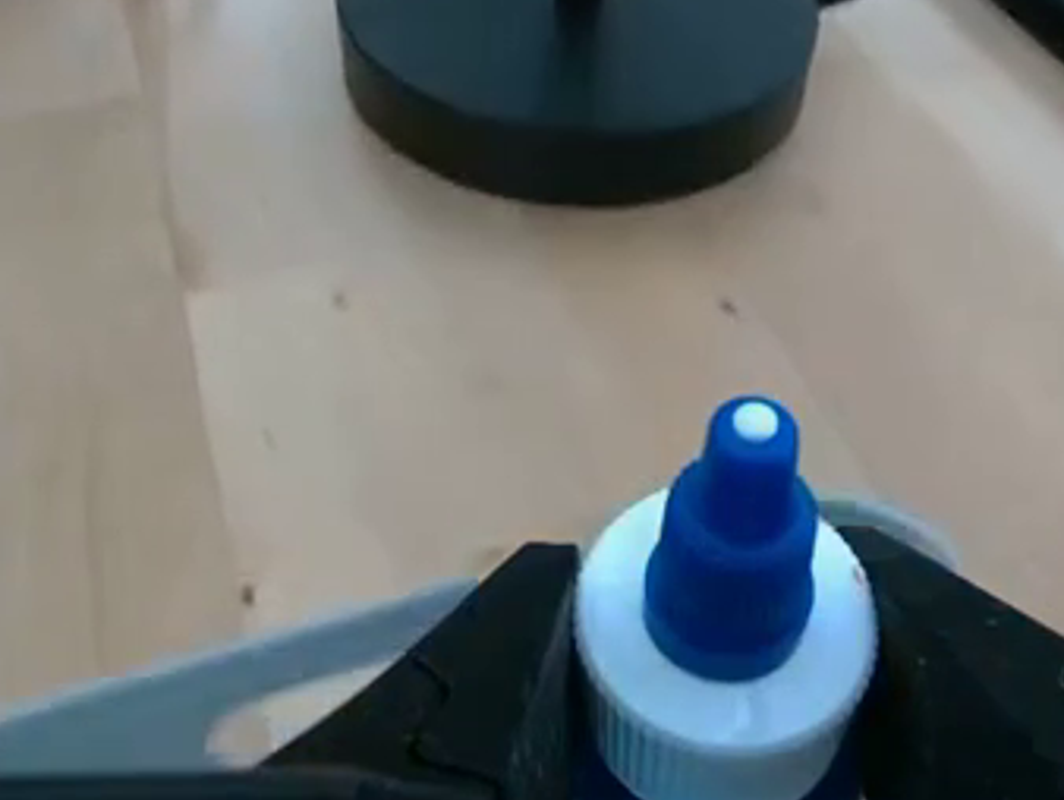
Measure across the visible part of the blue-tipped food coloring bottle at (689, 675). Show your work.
Physical size ≈ 2.2 cm
Opposite edges: (584, 671), (864, 683)
Size in pixels = √((864 − 584)² + (683 − 671)²) = 280 px
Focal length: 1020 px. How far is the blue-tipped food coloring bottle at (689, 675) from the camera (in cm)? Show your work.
Depth = focal length × physical size / size in pixels = 1020 × 2.2 / 280 = 8.0 cm
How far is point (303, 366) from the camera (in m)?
0.25
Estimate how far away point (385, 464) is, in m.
0.23
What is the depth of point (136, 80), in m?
0.32
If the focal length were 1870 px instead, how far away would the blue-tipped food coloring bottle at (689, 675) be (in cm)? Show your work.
Depth = focal length × physical size / size in pixels = 1870 × 2.2 / 280 = 14.7 cm
